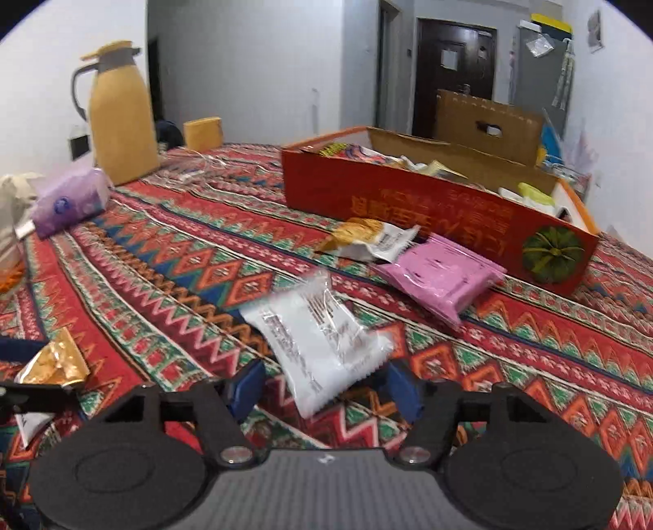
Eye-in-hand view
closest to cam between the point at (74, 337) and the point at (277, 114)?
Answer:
The point at (74, 337)
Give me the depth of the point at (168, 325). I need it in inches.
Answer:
7.6 inches
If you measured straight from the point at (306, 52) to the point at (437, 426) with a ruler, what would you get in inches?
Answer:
119.6 inches
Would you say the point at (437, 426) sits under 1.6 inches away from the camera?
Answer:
No
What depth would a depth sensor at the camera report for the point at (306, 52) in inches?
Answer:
82.9 inches
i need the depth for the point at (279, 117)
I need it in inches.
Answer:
104.6 inches
